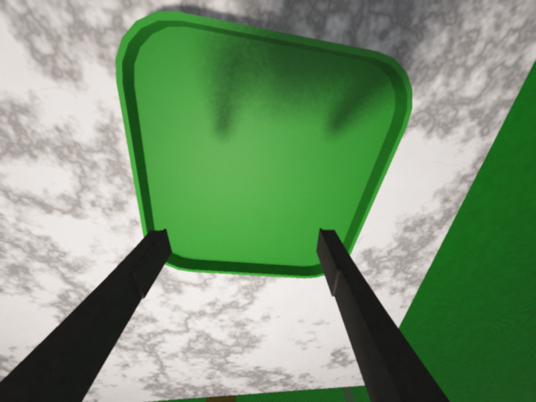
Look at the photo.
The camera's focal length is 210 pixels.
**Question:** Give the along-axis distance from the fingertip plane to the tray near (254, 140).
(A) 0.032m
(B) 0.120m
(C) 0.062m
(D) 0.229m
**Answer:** B

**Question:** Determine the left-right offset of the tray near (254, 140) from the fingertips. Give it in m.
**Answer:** Right 0.002m

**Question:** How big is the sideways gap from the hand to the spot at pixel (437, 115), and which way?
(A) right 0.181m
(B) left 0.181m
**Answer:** A

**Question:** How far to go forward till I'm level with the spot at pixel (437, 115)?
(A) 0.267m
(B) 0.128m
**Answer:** B

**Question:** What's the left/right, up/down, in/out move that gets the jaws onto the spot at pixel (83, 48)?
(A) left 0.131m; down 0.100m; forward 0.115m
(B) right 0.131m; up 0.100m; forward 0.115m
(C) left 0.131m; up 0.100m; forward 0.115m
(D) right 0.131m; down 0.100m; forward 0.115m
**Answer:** C

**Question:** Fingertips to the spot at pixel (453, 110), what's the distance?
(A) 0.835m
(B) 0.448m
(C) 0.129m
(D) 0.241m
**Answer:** D

